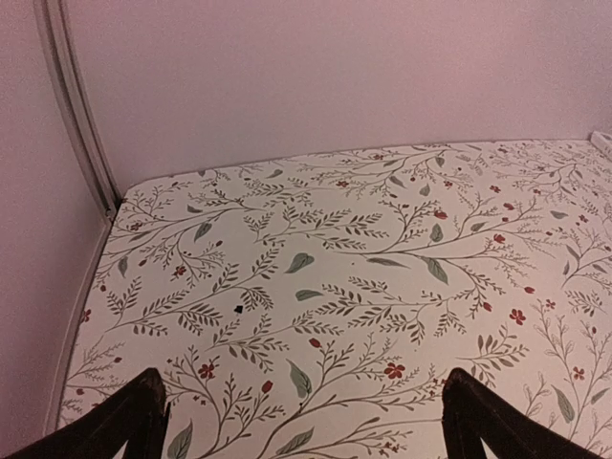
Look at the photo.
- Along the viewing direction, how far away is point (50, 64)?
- 28 cm.
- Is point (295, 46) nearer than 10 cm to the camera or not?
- No.
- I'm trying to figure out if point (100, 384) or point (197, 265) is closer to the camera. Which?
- Point (100, 384).
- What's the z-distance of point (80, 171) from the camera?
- 37 cm.
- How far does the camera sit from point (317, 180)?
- 42 cm.
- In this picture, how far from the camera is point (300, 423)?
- 19 cm.
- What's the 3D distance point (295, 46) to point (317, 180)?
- 18 cm.
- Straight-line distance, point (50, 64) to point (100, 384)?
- 37 cm.
